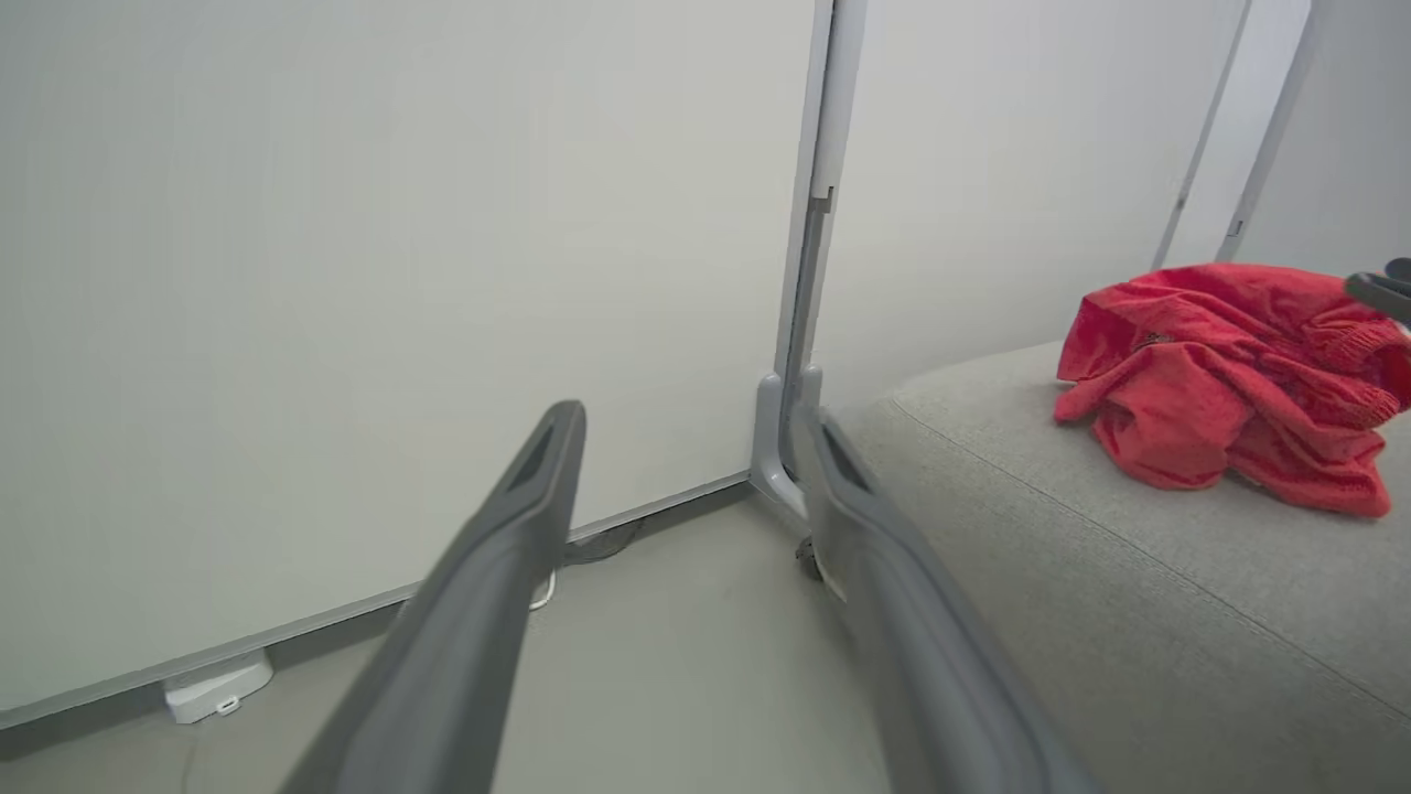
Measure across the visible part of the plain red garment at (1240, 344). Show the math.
Actual size ≈ 14.5 cm
Opposite edges: (1222, 475), (1251, 265)
Size in the image = √((1251 - 1222)² + (475 - 265)²) = 212 px
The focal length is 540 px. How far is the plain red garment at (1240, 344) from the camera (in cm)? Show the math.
Depth = focal length × actual size / size in the image = 540 × 14.5 / 212 = 36.9 cm
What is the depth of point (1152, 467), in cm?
36.8
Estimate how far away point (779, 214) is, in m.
0.684
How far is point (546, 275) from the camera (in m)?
0.560
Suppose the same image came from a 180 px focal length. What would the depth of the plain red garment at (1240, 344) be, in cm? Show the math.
Depth = focal length × actual size / size in the image = 180 × 14.5 / 212 = 12.3 cm
